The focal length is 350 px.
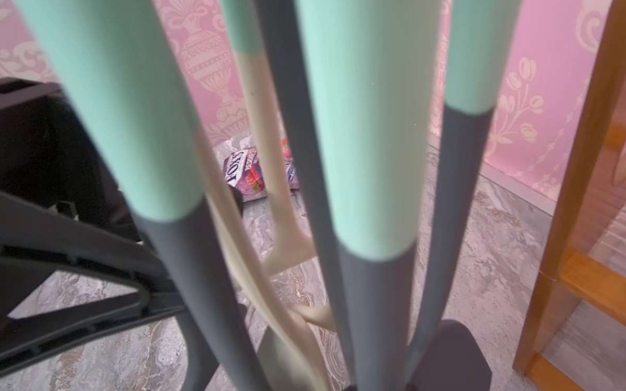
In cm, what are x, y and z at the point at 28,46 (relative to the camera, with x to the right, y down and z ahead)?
(-38.1, -18.9, 56.9)

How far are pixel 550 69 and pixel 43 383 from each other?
625 millimetres

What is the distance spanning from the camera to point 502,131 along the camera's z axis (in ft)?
1.413

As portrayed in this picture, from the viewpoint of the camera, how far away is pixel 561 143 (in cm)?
36.1

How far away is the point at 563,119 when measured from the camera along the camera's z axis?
34.5cm

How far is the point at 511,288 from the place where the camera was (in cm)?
33.7

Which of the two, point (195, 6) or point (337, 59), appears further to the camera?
point (195, 6)

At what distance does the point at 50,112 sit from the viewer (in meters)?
0.161

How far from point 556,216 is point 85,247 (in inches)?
7.34

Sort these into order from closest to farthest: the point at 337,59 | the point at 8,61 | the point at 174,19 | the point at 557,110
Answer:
the point at 337,59 < the point at 557,110 < the point at 8,61 < the point at 174,19

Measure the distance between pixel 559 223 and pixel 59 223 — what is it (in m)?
0.195

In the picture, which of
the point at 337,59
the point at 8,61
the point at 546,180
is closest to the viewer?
the point at 337,59

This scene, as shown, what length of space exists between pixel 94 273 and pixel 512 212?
0.419 metres

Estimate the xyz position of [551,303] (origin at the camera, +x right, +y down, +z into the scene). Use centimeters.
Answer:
(15.2, 6.4, 19.9)

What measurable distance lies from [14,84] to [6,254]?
0.090m

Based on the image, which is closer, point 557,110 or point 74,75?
point 74,75

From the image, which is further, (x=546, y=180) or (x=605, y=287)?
(x=546, y=180)

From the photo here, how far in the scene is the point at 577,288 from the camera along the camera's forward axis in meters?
0.168

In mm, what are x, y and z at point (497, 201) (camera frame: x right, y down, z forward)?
(237, 7, 417)

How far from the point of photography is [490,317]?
12.76 inches

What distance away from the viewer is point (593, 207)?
15.5cm

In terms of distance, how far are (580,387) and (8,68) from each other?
76.3 centimetres

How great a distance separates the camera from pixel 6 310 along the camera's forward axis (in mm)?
132
